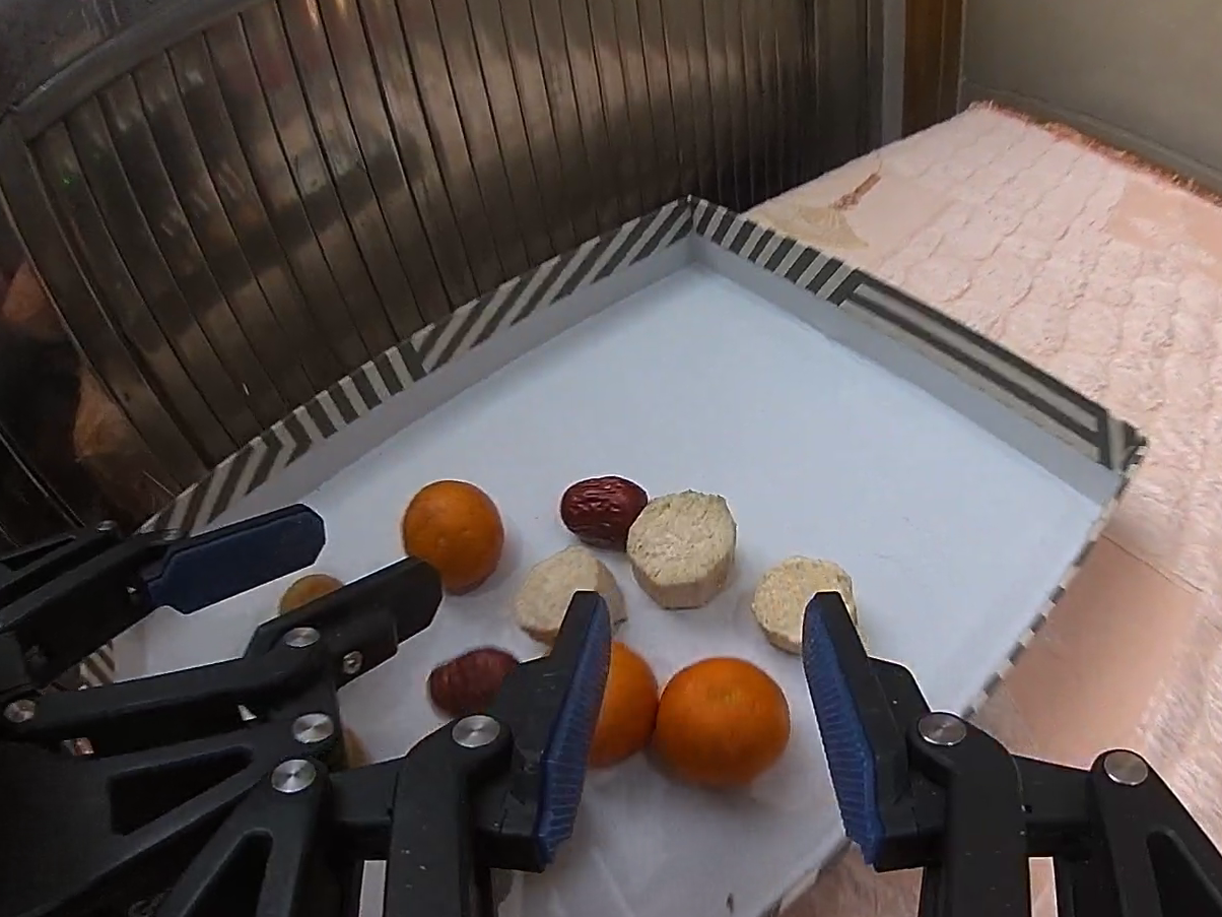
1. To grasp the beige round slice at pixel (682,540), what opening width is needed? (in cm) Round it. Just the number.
3
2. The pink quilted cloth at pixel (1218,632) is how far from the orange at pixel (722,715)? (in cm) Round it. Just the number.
17
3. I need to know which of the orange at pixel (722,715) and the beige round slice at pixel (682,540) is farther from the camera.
beige round slice
